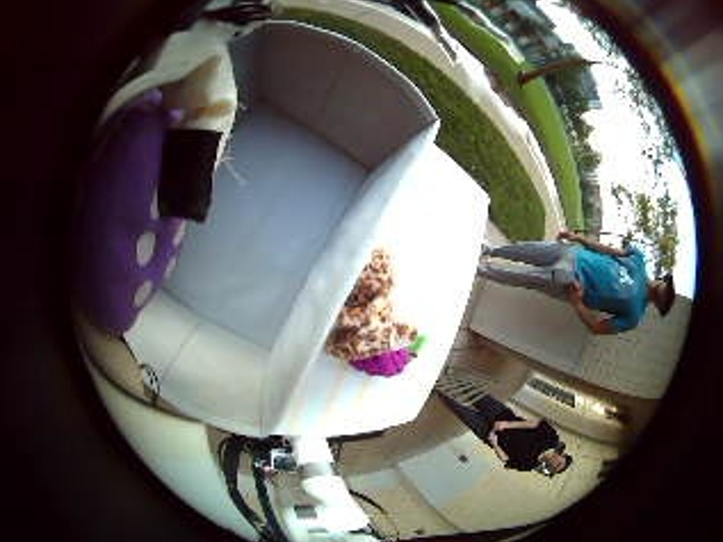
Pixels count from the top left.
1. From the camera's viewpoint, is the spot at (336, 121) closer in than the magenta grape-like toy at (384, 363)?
Yes.
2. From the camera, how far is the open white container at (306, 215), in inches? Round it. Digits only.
9
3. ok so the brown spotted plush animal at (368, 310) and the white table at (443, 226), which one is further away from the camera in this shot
white table
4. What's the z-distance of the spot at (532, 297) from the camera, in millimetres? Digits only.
1073
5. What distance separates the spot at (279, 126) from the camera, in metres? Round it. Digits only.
0.18
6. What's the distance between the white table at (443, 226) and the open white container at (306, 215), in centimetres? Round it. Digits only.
27
